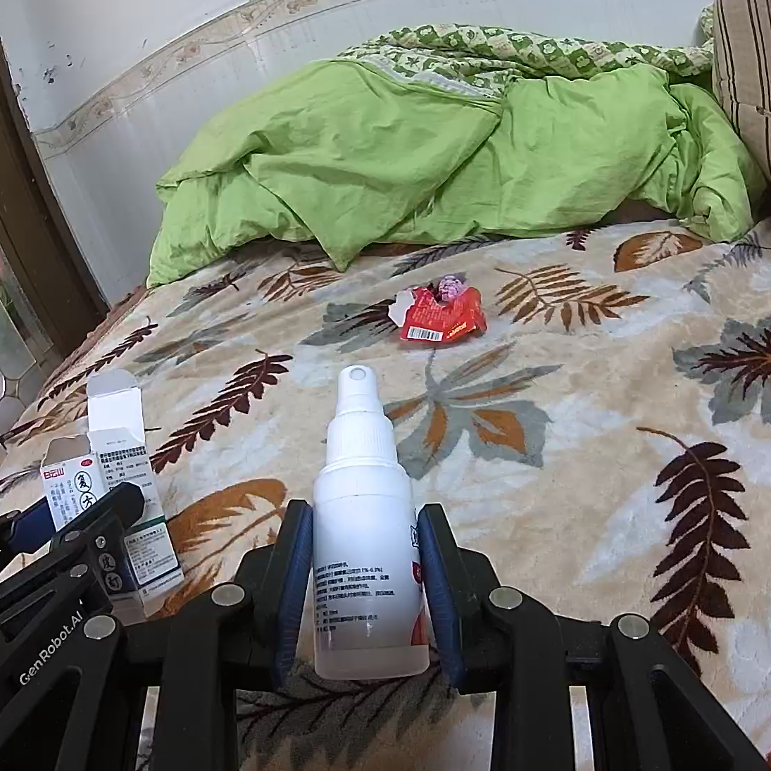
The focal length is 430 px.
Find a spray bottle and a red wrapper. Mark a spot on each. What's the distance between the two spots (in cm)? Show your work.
Spray bottle: at (362, 534), depth: about 10.8 cm
Red wrapper: at (440, 315), depth: about 41.2 cm
Gap across the image: about 13.9 cm
Depth gap = 41.2 - 10.8 = 30.4 cm
Distance = sqrt(gap across the image^2 + depth gap^2) = sqrt(13.9^2 + 30.4^2) = 33.4 cm
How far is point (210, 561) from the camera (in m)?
0.245
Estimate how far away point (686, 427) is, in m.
0.222
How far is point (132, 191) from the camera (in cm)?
96.9
